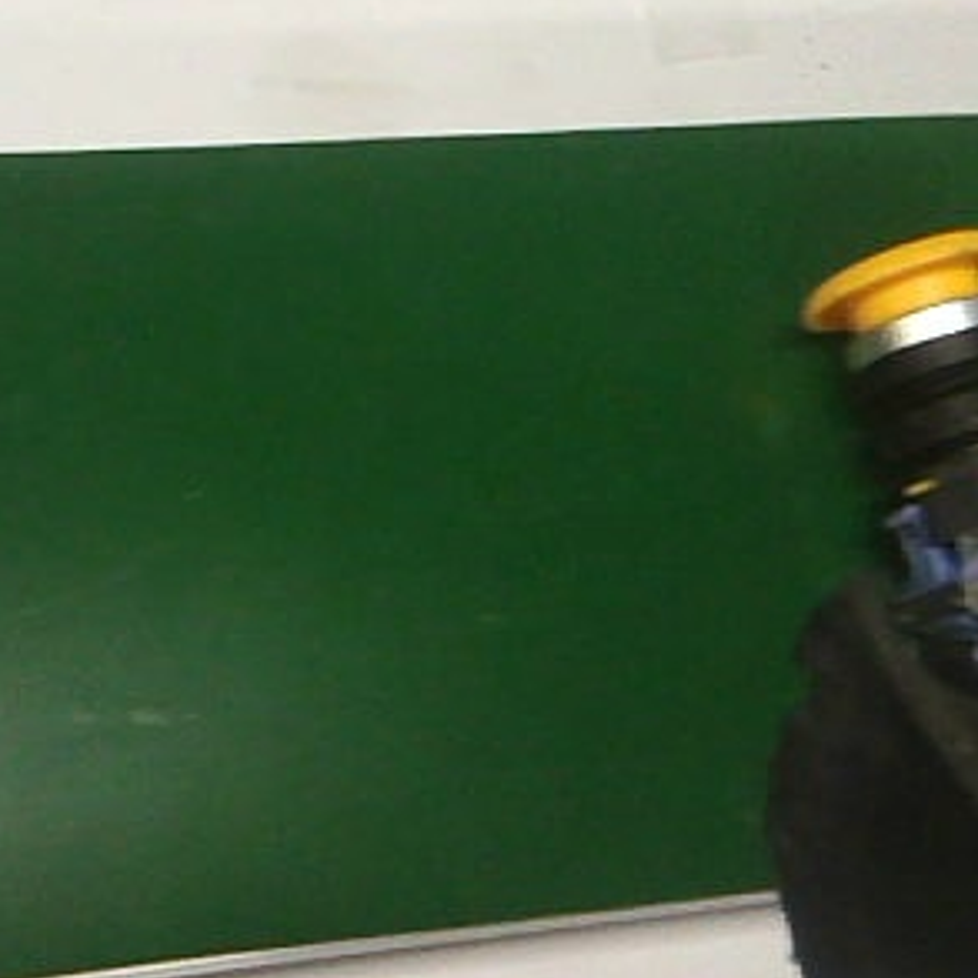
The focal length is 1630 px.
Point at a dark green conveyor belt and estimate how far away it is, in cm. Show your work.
Position in the image: (268, 545)
Opposite edges: (274, 150), (303, 940)
Size in pixels = sqrt((303 - 274)^2 + (940 - 150)^2) = 791 px
Physical size ≈ 14.7 cm
Distance = focal length * physical size / size in pixels = 1630 * 14.7 / 791 = 30.3 cm
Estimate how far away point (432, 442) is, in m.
0.303
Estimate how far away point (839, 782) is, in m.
0.103
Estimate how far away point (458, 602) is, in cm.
29.2
